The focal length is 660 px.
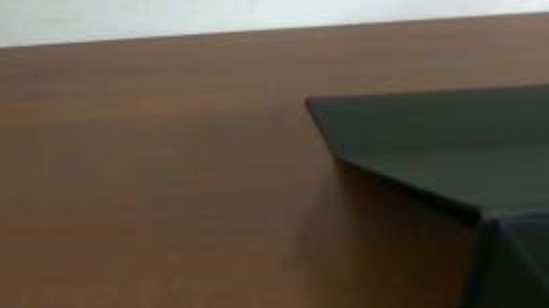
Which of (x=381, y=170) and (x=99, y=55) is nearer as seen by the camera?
(x=381, y=170)

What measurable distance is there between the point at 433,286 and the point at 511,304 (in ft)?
0.281

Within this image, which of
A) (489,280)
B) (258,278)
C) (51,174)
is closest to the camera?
(489,280)

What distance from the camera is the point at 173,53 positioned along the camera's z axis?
57.1cm

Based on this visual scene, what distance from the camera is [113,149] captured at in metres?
0.439

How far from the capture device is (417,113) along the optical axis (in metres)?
0.509

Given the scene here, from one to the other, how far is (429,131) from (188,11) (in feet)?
0.790

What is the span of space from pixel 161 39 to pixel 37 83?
0.437 feet

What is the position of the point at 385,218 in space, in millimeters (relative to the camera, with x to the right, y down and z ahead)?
(62, 37, 405)

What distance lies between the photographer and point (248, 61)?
56.8 cm

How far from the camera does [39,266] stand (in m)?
0.340

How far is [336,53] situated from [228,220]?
0.250 m

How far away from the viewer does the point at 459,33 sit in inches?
25.18

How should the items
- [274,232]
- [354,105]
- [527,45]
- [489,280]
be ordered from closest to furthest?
[489,280]
[274,232]
[354,105]
[527,45]

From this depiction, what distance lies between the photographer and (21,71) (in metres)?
0.528

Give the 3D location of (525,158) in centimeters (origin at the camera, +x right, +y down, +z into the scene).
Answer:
(14.8, 0.2, 43.4)

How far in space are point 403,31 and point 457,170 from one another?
0.268 metres

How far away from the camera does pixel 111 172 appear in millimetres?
418

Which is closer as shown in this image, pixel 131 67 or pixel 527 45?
pixel 131 67

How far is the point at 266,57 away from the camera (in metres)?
0.577

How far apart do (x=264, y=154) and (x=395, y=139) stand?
0.092 metres

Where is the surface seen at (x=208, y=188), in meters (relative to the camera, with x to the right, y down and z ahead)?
(-0.043, 0.021, 0.413)

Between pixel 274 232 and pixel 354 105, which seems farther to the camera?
pixel 354 105
